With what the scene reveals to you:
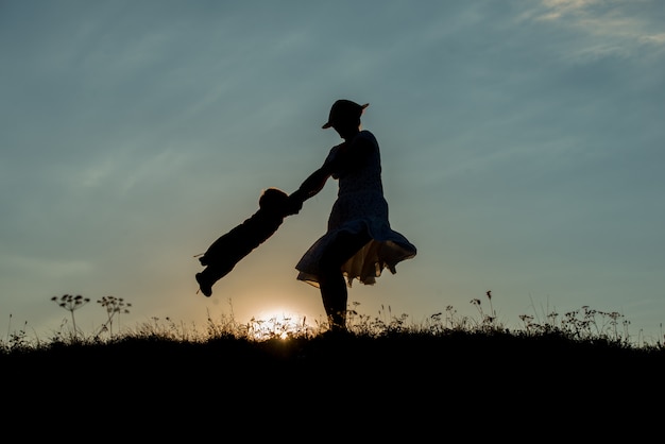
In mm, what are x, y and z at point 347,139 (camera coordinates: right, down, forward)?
(165, -882, 8594)

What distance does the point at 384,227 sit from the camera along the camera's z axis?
821cm

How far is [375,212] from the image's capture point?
27.0 ft

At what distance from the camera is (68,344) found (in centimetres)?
810

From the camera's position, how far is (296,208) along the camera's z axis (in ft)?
27.5

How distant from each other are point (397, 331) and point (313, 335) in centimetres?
87

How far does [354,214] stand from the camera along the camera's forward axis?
8.27 meters

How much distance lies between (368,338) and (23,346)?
3.50m

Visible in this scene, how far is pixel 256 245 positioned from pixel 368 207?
4.08 feet

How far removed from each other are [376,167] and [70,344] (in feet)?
11.9

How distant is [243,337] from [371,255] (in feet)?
5.66

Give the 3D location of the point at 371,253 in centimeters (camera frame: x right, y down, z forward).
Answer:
(42, 34, 875)

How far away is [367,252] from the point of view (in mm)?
8742

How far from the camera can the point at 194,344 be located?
7852 millimetres

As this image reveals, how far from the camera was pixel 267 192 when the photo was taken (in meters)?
8.48

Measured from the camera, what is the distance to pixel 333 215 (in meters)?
8.54

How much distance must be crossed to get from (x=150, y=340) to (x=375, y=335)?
225cm

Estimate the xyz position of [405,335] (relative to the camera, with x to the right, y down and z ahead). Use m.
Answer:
(0.73, 1.13, 8.05)
